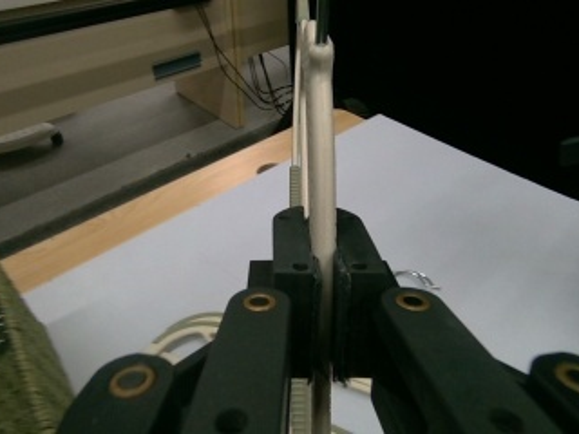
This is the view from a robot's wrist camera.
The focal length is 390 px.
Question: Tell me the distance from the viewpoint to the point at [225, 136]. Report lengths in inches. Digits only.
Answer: 70.7

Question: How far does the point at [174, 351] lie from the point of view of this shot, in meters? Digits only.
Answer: 0.369

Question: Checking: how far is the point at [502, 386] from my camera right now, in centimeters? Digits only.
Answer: 5.4

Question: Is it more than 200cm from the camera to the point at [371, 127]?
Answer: No.

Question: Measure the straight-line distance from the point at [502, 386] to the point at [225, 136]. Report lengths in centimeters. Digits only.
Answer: 181.5

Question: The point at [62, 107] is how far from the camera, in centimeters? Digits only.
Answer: 130.0

